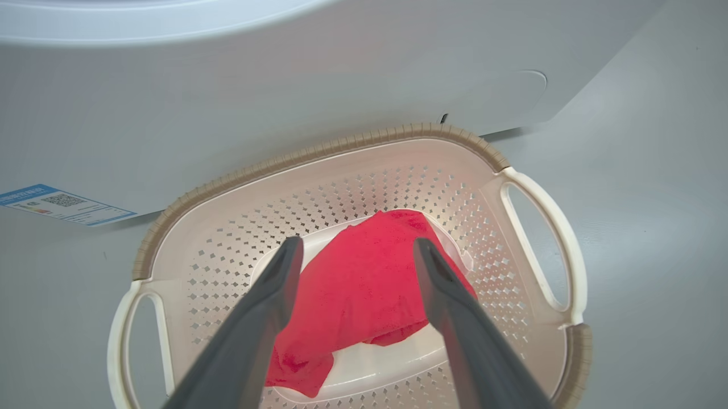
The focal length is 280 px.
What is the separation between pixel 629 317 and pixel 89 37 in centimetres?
58.8

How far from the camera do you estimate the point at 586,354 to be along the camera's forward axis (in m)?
0.17

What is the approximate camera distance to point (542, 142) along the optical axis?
0.40 m

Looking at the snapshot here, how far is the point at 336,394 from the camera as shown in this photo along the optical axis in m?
0.27

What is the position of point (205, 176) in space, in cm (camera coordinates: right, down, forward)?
(-14.7, -4.1, 25.2)

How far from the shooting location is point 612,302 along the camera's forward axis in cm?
35.3

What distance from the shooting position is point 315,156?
0.21 m

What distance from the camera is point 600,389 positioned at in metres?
0.32

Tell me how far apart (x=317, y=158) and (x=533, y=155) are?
33.2cm

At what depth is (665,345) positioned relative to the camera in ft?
1.14

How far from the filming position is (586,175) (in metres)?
0.39

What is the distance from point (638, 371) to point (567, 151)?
1.011 feet

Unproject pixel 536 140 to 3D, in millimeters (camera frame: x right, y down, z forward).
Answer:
(249, -117, 396)

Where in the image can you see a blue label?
(63, 205)

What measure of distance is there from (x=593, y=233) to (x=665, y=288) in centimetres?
13.1
